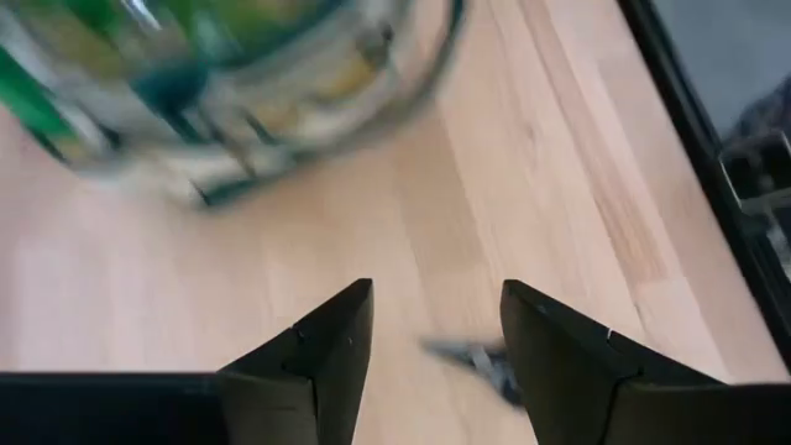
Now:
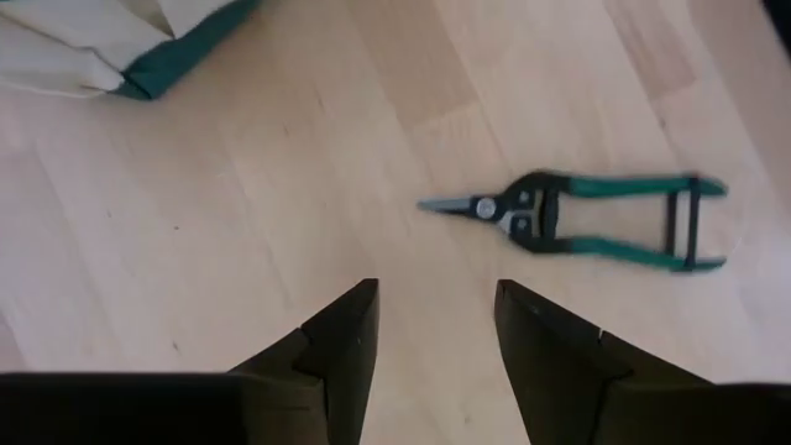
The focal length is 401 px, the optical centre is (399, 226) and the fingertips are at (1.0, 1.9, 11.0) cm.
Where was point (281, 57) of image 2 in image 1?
[327, 198]
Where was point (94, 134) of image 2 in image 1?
[161, 238]
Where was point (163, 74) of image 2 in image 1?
[229, 195]
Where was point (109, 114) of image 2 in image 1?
[179, 224]
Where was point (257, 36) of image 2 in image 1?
[312, 179]
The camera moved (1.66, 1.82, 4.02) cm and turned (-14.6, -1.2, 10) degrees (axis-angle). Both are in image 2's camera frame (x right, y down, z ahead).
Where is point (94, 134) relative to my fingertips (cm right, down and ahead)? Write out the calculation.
In image 1: (161, 238)
Lens distortion: small
Without the rotation = (161, 238) rotated by (14.6, 1.2, -10) degrees = (166, 176)
Disparity in x = 166 - 94 = 72 px
Pixels from centre = 166 - 399 = -233 px
Depth = (focal length × move right - pixels from centre × move ahead) / disparity = (401 × 1.66 - (-233) × 4.02) / 72 = (665.66 - (-936.66)) / 72 = 1602.32 / 72 = 22.3 cm
Right of the camera ≈ -17.2 cm
Down from the camera ≈ -5.2 cm
From the fingertips = (right, down, depth) - fingertips = (-17.2, -5.2, 22.3) - (1.0, 1.9, 11.0) = (-18.2, -7.1, 11.3) cm
Between the fingers? no
